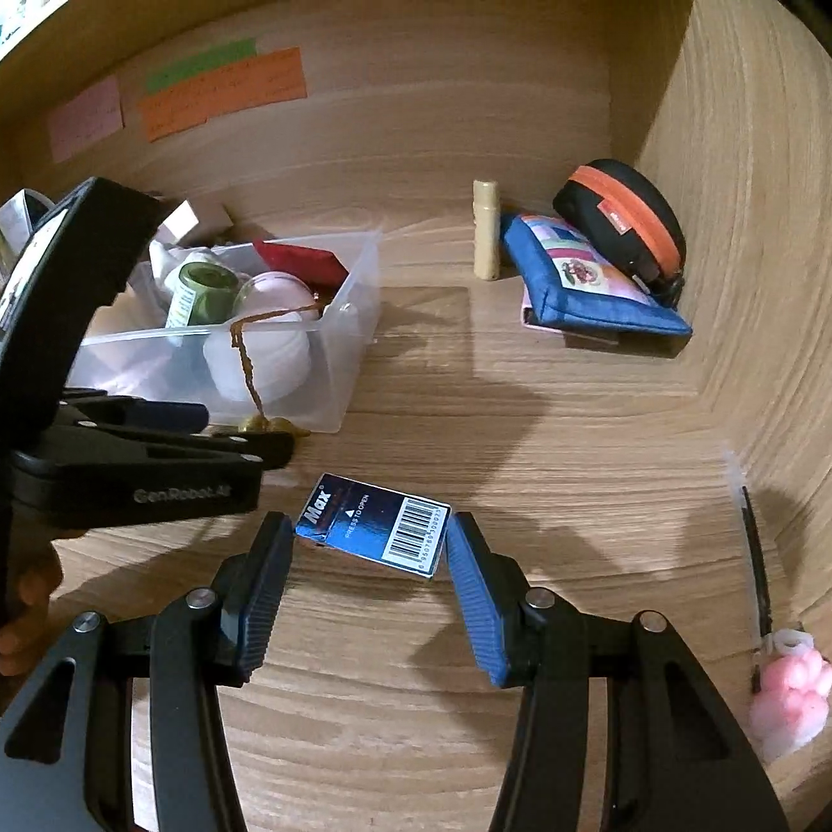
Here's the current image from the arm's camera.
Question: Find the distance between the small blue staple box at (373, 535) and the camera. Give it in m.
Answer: 0.119 meters

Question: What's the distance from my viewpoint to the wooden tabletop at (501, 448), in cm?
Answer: 20.2 centimeters

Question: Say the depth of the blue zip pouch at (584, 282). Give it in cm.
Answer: 22.6 centimeters

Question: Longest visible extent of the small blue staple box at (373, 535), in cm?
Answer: 4.6 centimeters

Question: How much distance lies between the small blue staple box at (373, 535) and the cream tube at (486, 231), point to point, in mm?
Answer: 320 millimeters

